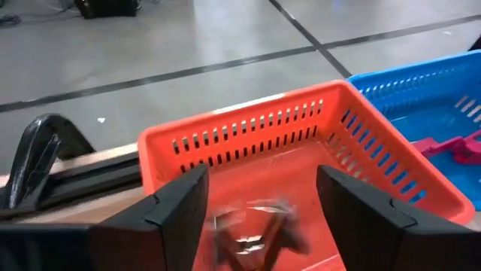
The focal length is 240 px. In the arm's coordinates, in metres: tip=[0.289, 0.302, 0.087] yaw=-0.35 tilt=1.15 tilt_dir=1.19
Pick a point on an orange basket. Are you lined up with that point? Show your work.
Orange basket: at (264, 139)
Spot straight below the gripper: (250, 244)
Error right in the image ≈ 0.010 m
Error up in the image ≈ 0.069 m
Image right, in the arm's axes = (cos(yaw), sin(yaw)) = (cos(-0.35), sin(-0.35)) = (0.939, -0.343)
Image up, in the arm's axes = (-sin(yaw), cos(yaw)) = (0.343, 0.939)
Move = error right · image right + error up · image up = 0.010 · (0.939, -0.343) + 0.069 · (0.343, 0.939) = (0.033, 0.061) m
Goal = tip + move = (0.289, 0.302) + (0.033, 0.061) = (0.322, 0.363) m
Distance to move = √(0.033² + 0.061²) = 0.069 m
Lined up (within 0.02 m)? 0.069 ≥ 0.02, so no
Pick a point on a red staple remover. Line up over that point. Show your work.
Red staple remover: at (464, 147)
Spot straight below the gripper: (250, 244)
Error right in the image ≈ 0.177 m
Error up in the image ≈ 0.073 m
Image right, in the arm's axes = (cos(yaw), sin(yaw)) = (cos(-0.35), sin(-0.35)) = (0.939, -0.343)
Image up, in the arm's axes = (-sin(yaw), cos(yaw)) = (0.343, 0.939)
Move = error right · image right + error up · image up = 0.177 · (0.939, -0.343) + 0.073 · (0.343, 0.939) = (0.191, 0.008) m
Goal = tip + move = (0.289, 0.302) + (0.191, 0.008) = (0.480, 0.310) m
Distance to move = √(0.191² + 0.008²) = 0.191 m
Lined up before the move (within 0.02 m)? 0.191 ≥ 0.02, so no
